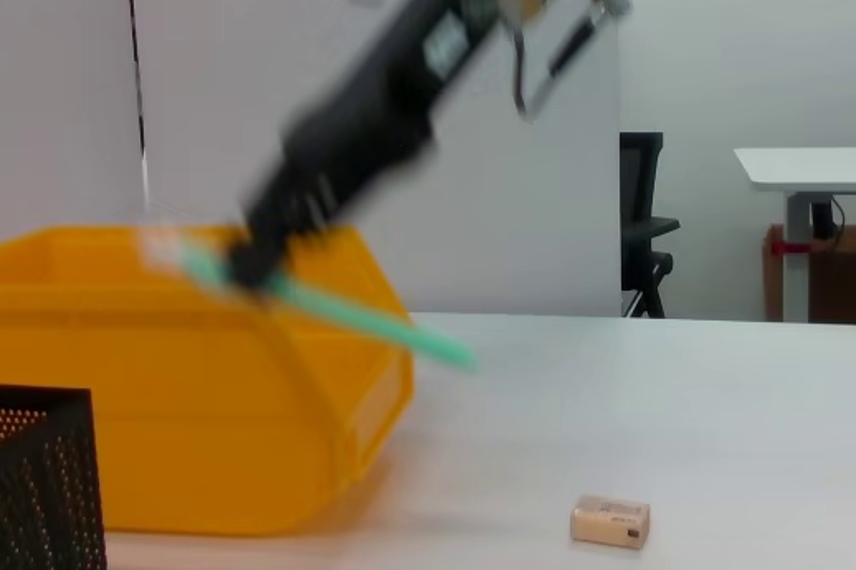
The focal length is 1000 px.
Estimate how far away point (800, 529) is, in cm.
45.5
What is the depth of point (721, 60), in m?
2.560
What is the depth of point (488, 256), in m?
0.844
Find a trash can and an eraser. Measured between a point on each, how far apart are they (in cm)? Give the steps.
Trash can: pixel (179, 422), depth ≈ 45.2 cm
Eraser: pixel (610, 521), depth ≈ 44.2 cm
Gap in the image plane ≈ 19.5 cm
Depth gap = 45.2 - 44.2 = 1.0 cm
Straight-line distance = √(gap in the image plane² + depth gap²) = √(19.5² + 1.0²) = 19.5 cm
